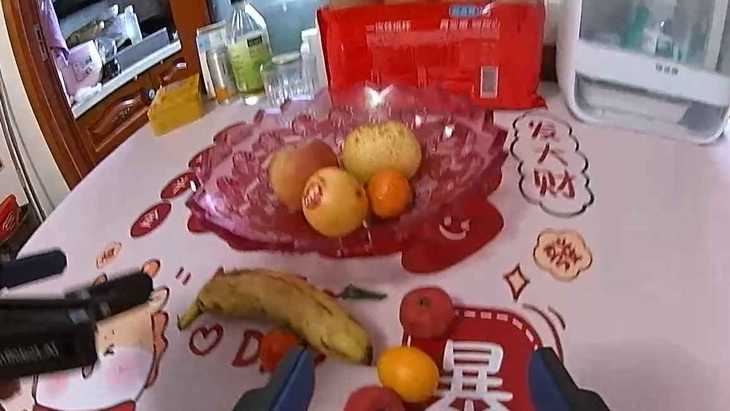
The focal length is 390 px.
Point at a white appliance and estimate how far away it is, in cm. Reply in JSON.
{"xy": [648, 0], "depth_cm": 33.6}
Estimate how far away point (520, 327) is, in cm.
25.3
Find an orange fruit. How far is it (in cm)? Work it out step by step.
Pixel: (406, 370)
Endpoints: (383, 353), (435, 392)
Apparent size = √((435 − 383)² + (392 − 353)²) = 65 px
Real size ≈ 3.7 cm
Distance from the camera = focal length × real size / apparent size = 390 × 3.7 / 65 = 22.2 cm
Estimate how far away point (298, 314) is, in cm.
23.4
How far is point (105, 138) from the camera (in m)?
1.081
